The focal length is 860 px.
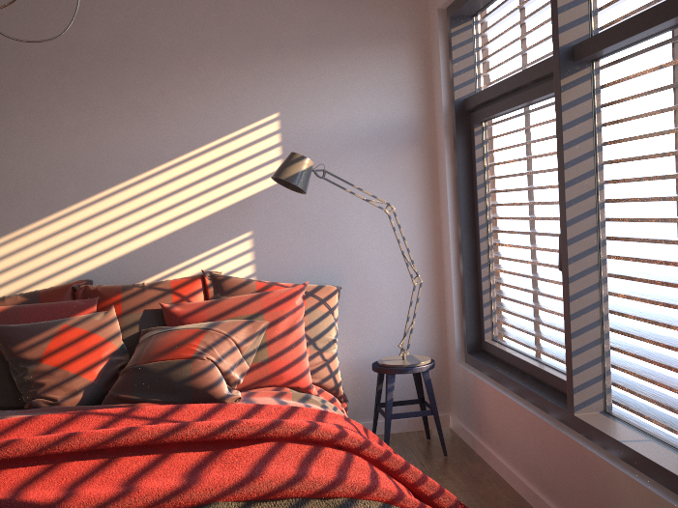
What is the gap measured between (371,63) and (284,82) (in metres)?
0.50

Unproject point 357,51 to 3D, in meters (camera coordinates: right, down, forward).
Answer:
(0.10, -1.12, 4.81)

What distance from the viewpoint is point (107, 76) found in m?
4.64

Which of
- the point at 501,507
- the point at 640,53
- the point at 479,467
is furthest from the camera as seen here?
the point at 479,467

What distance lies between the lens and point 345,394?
16.0 feet

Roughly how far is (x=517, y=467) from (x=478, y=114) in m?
1.82

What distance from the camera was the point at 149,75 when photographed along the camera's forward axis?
15.3 ft

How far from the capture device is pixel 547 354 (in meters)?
3.83

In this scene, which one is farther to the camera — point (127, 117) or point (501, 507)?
point (127, 117)

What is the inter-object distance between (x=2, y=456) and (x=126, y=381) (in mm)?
1056

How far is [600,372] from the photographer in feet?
10.7

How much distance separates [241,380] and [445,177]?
1664 mm

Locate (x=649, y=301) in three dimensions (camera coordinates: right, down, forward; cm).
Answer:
(104, 16, 286)

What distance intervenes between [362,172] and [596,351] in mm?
1987

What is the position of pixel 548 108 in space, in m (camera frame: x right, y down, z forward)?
(0.89, -0.61, 3.64)

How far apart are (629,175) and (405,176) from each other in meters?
2.03

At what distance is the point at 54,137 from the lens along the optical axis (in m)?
4.62

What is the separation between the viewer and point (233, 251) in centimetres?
477

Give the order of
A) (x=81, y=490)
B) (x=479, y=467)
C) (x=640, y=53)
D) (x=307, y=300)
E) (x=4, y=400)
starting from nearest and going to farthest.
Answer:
(x=81, y=490) < (x=640, y=53) < (x=4, y=400) < (x=479, y=467) < (x=307, y=300)

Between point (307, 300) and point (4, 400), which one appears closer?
point (4, 400)

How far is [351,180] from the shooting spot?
15.9ft

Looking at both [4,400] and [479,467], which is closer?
[4,400]

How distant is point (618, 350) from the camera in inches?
123
